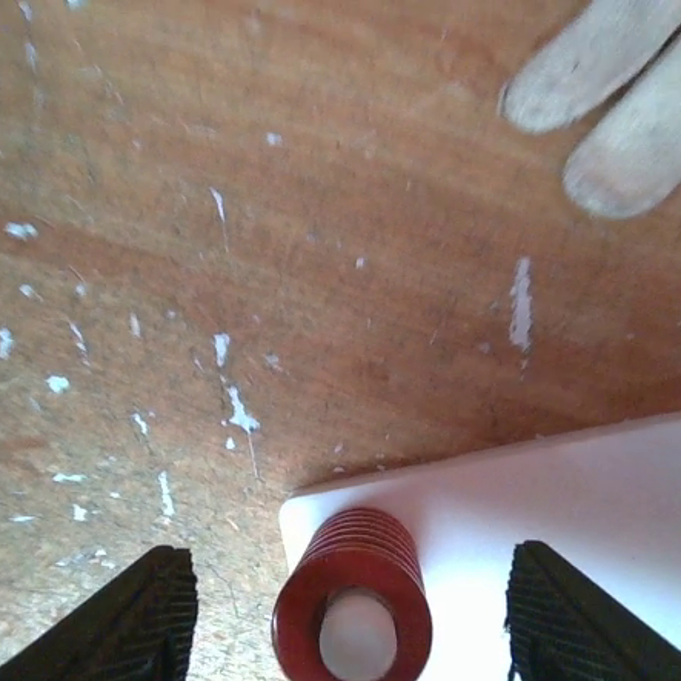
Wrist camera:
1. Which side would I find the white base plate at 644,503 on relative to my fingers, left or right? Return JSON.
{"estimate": "right"}
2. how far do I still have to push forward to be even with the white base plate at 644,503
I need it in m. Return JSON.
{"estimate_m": 0.056}
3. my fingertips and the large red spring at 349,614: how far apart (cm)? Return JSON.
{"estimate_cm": 1.4}
